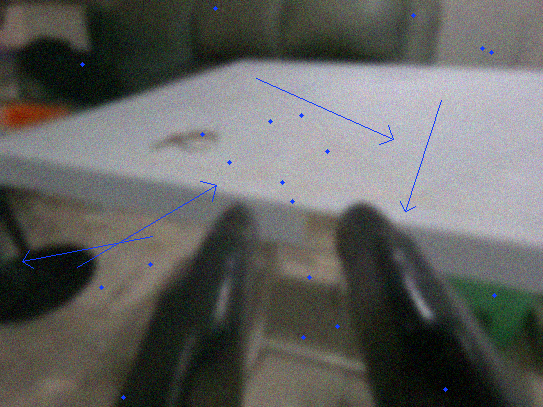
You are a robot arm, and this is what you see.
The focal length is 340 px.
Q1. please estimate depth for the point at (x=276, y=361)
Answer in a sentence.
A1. Looking through the camera, the point at (x=276, y=361) is about 36.5 in away.

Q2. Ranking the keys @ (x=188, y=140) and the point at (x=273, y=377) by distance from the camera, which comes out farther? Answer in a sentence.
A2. Of the keys @ (x=188, y=140) and the point at (x=273, y=377), the more remote from the camera is the point at (x=273, y=377).

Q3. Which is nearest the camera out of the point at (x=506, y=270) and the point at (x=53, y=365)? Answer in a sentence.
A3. The point at (x=506, y=270) and the point at (x=53, y=365) differ in depth, and the closer of them is the point at (x=506, y=270).

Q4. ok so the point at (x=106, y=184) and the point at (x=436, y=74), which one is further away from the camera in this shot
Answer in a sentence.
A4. Depth comparison of the point at (x=106, y=184) and the point at (x=436, y=74): the farther is the point at (x=436, y=74).

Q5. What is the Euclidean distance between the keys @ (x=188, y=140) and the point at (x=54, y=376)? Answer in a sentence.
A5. Taking depth into account, the keys @ (x=188, y=140) and the point at (x=54, y=376) are 35.1 in apart.

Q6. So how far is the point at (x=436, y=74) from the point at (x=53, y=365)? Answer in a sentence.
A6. A string stretched from the point at (x=436, y=74) to the point at (x=53, y=365) would measure 48.5 in.

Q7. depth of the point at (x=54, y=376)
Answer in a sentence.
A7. The point at (x=54, y=376) appears at a camera distance of 35.7 in.

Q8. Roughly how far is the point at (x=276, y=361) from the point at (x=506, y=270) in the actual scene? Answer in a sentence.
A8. A string stretched from the point at (x=276, y=361) to the point at (x=506, y=270) would measure 32.4 in.

